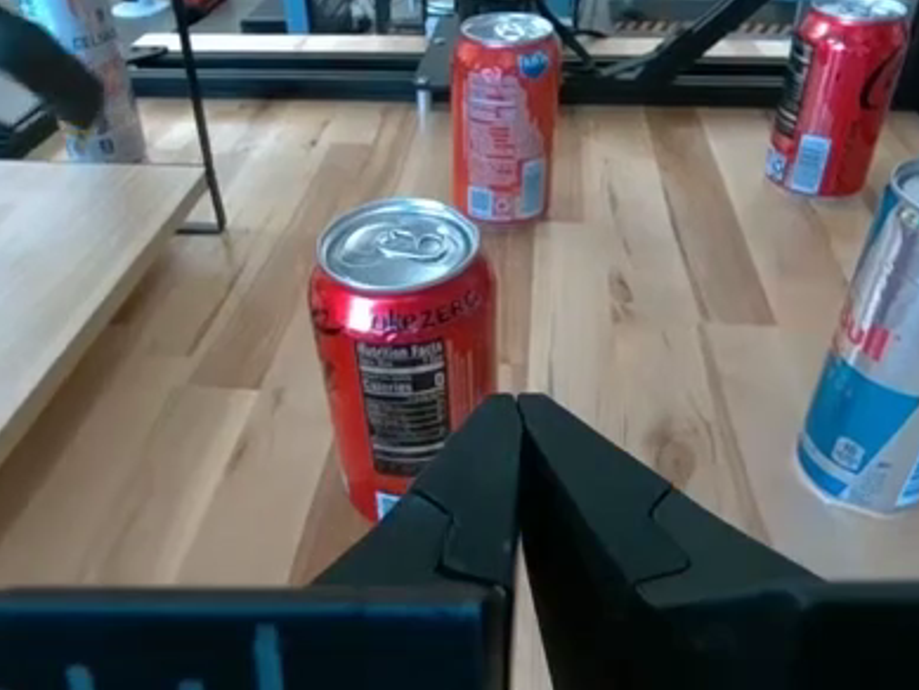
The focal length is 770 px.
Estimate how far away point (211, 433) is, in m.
0.360
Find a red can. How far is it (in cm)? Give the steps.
Position in the image: (851, 31)
Edges: (785, 81), (889, 105)
Apparent size = sqrt((889 - 785)**2 + (105 - 81)**2) = 107 px
True size ~ 6.4 cm
Distance from the camera = focal length * true size / apparent size = 770 * 6.4 / 107 = 46.1 cm
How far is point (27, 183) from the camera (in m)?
0.476
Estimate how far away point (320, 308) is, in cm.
25.1
